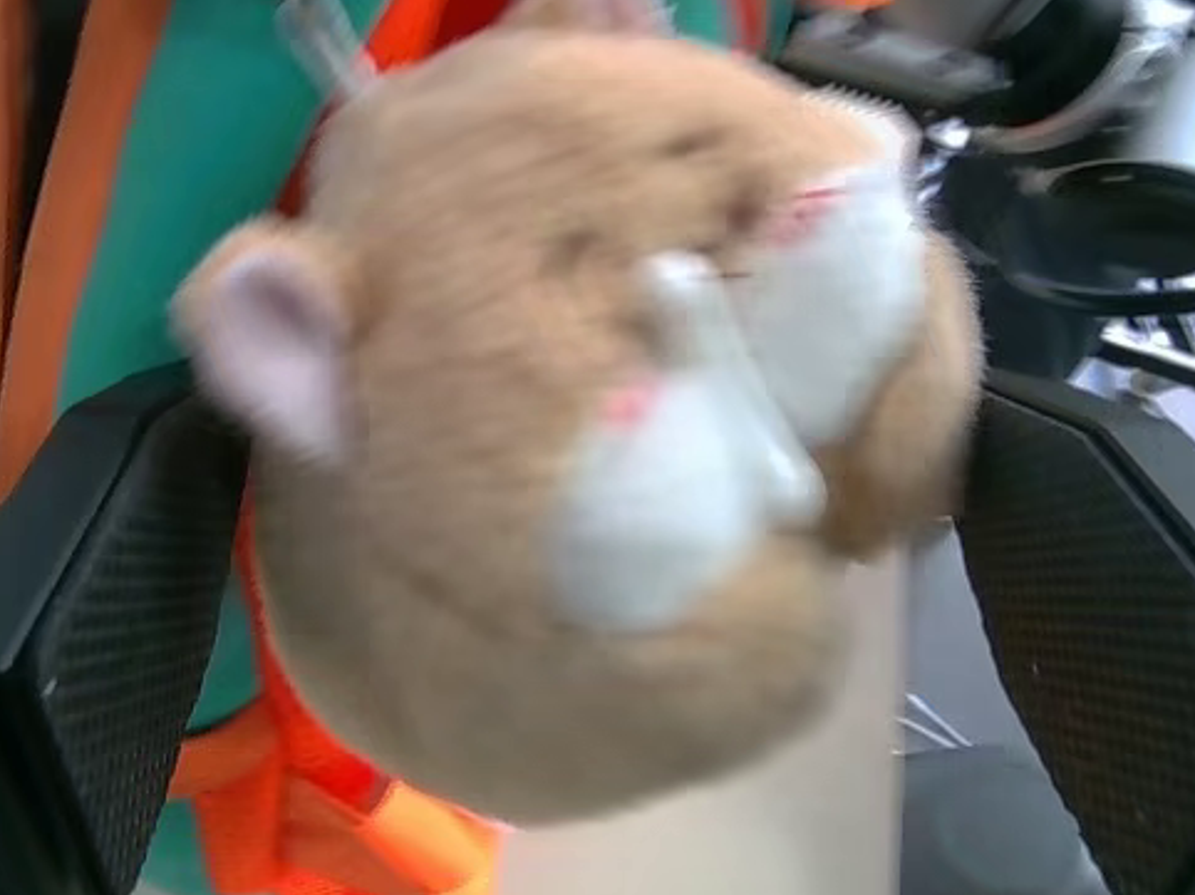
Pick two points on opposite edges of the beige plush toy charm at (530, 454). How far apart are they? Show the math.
Real span ≈ 7.4 cm
Endpoints: (349, 744), (773, 67)
Span in pixels = √((773 − 349)² + (744 − 67)²) = 799 px
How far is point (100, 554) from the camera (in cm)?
6.4
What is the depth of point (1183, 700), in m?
0.063
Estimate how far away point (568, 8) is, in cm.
9.2
